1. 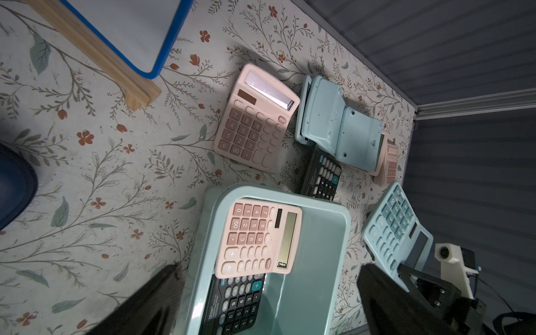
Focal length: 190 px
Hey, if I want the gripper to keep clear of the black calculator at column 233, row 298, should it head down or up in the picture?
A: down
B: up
B
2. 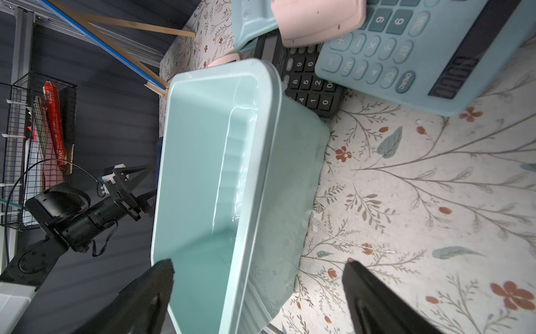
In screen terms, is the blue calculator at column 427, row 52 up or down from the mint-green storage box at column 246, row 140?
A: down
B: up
B
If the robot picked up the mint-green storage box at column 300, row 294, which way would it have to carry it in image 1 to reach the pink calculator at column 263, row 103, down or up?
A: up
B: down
A
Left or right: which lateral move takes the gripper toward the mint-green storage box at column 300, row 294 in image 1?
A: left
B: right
B
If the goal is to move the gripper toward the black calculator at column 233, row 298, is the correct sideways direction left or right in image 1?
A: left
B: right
A
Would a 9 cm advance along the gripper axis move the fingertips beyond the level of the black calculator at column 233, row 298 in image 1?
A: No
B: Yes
A
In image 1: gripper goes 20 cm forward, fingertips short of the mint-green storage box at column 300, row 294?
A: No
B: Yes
A
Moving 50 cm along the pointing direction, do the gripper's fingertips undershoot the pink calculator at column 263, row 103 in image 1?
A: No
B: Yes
A
